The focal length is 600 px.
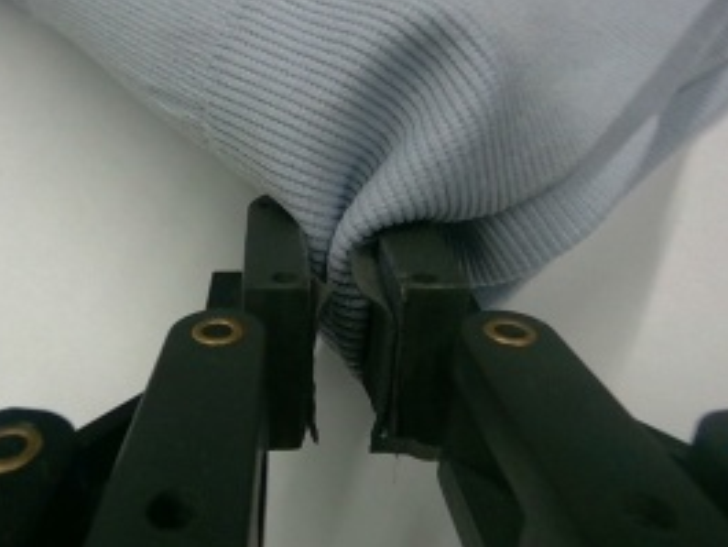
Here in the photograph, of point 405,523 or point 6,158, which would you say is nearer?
point 405,523

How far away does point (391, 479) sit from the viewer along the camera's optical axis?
0.11m

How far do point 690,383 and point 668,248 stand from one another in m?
0.03

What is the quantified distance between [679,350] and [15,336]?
0.445 feet

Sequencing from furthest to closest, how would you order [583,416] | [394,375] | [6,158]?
1. [6,158]
2. [394,375]
3. [583,416]

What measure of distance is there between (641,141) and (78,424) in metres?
0.13

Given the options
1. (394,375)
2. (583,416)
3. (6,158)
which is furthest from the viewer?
(6,158)

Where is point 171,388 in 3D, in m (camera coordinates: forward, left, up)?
(0.063, 0.021, -0.012)

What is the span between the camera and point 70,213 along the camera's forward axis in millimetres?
136

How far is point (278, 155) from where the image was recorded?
9.2cm

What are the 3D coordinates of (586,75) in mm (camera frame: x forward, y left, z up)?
(131, -46, 42)

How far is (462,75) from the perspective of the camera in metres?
0.09

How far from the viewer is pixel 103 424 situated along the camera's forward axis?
0.07 meters

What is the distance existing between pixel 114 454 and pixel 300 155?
0.165 ft

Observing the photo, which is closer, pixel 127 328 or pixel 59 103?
pixel 127 328

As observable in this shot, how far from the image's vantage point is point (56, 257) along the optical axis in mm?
131

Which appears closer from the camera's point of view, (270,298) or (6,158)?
(270,298)

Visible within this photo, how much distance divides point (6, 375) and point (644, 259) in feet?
0.44

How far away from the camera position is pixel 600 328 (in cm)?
12.1

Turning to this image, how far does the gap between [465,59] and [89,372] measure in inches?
3.73

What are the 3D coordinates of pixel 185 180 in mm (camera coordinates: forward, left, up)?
(138, 43, 22)

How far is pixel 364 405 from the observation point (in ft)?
0.38

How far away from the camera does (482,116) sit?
0.302 ft
